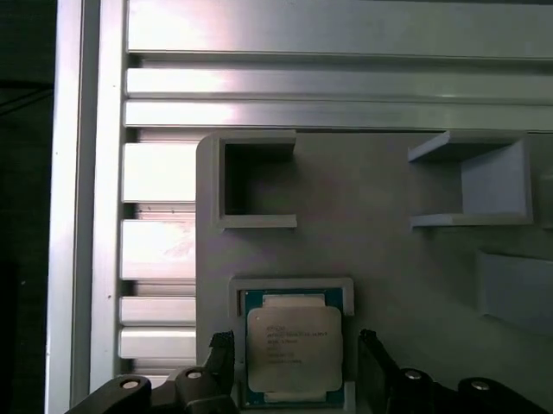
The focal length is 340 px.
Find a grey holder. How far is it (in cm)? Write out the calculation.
Position in the image: (496, 194)
Edge pixels: (469, 131), (471, 225)
Apparent span = sqrt((471 - 469)**2 + (225 - 131)**2) = 94 px
Physical span ~ 3.8 cm
Distance from the camera = focal length * physical span / apparent span = 340 * 3.8 / 94 = 13.7 cm
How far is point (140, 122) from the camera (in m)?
0.18
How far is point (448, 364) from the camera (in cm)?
17.0
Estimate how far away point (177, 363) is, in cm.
17.4
